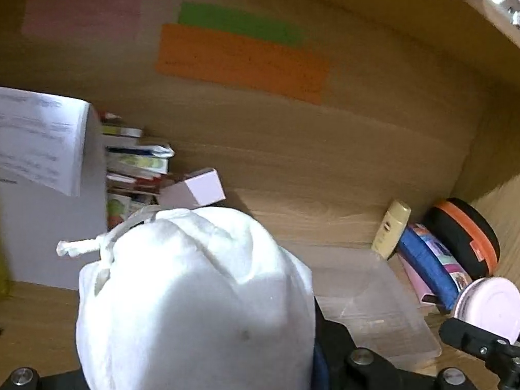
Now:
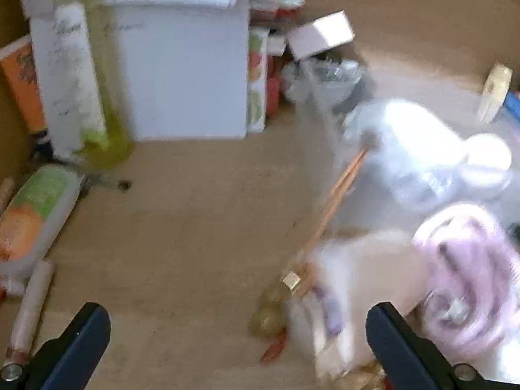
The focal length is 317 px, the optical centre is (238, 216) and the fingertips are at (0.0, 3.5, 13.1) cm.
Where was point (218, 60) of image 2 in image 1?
[78, 225]
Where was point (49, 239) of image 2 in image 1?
out of view
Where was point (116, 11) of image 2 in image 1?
out of view
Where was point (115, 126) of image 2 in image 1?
out of view
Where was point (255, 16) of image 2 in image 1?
[113, 186]
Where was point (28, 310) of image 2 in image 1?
out of view
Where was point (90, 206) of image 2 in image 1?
out of view
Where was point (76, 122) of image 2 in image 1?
out of view
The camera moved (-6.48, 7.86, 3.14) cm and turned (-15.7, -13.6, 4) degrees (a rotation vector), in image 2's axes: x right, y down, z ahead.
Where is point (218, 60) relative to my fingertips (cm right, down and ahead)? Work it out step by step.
Same point in image 1: (78, 225)
Lens distortion: too large to triangulate
Depth by eye: about 25.9 cm
Right of the camera: about -1.8 cm
Down from the camera: about -14.0 cm
Offset = (right, down, depth) - fingertips = (-1.8, -14.0, 25.9) - (0.0, 3.5, 13.1) = (-1.8, -17.5, 12.8) cm
Is that point where the fingertips would close? no
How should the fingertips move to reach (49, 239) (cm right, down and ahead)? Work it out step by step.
Same point in image 1: out of view, so can't triangulate
Depth by eye: about 21.0 cm
Right of the camera: about -14.4 cm
Down from the camera: about 1.7 cm
Offset = (right, down, depth) - fingertips = (-14.4, 1.7, 21.0) - (0.0, 3.5, 13.1) = (-14.4, -1.8, 7.9) cm
Is that point where the fingertips would close? no
